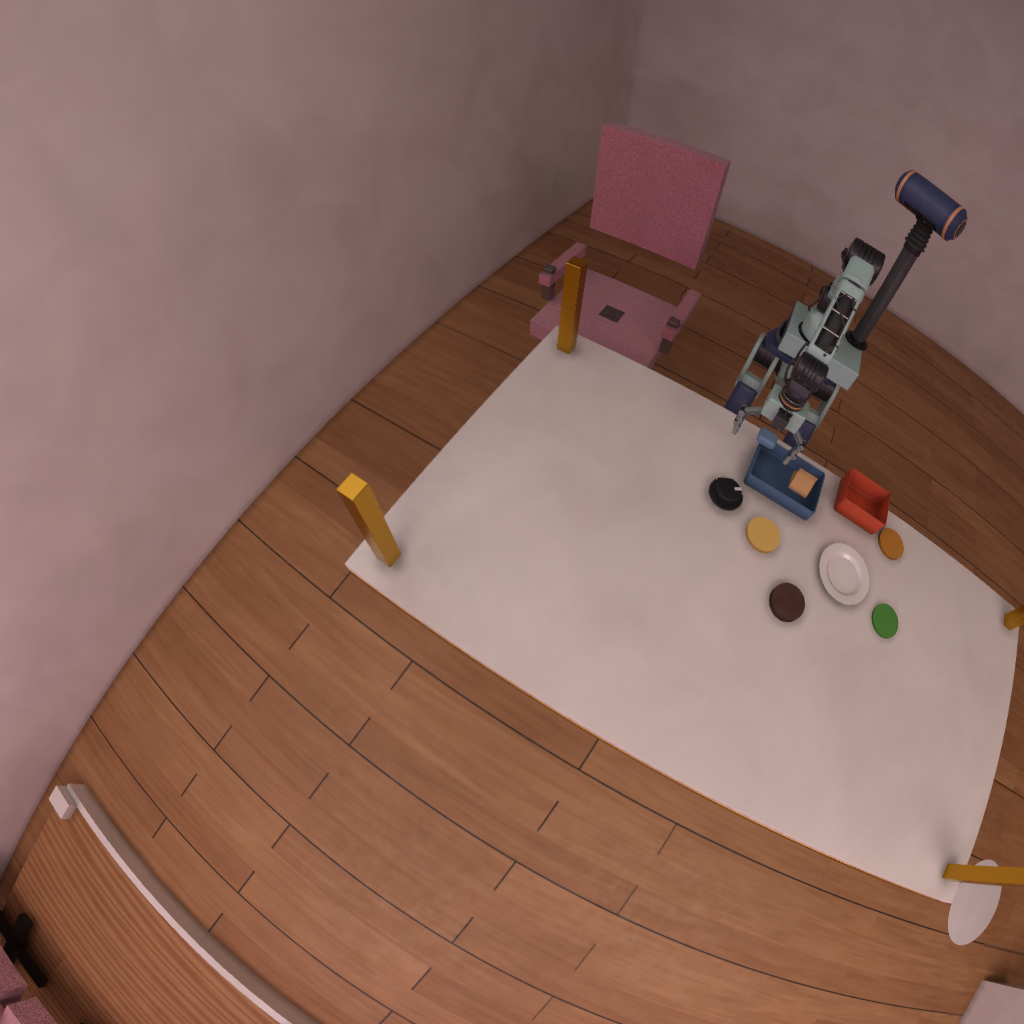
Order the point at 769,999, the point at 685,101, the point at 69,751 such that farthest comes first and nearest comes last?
the point at 685,101 > the point at 69,751 > the point at 769,999

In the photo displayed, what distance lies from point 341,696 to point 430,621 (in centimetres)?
94.5

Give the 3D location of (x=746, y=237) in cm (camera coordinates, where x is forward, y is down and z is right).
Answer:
(334.6, -225.1, 192.3)

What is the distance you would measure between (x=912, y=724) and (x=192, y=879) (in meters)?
2.583

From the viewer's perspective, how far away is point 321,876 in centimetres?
142.2

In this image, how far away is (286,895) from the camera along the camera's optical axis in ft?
4.489

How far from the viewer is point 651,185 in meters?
1.535

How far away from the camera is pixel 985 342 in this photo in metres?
2.567

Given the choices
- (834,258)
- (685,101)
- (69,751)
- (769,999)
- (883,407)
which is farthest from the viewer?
(834,258)

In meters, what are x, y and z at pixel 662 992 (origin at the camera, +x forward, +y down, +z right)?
(1.198, 1.821, 0.570)

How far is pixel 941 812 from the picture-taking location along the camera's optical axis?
81.2 centimetres

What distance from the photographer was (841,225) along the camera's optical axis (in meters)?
2.812

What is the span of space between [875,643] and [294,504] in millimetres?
2291

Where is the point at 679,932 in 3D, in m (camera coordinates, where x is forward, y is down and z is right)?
(1.326, 1.579, 0.629)

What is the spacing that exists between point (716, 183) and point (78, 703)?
3358 millimetres

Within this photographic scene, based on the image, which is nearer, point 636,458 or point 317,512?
point 636,458

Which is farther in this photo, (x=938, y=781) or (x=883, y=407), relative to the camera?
(x=883, y=407)

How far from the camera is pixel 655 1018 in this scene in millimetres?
1138

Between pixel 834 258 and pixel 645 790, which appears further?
pixel 834 258

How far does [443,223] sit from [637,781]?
2.694 metres

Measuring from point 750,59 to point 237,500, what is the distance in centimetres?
430.8

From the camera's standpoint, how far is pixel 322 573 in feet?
6.558

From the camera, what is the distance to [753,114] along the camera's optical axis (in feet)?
8.338
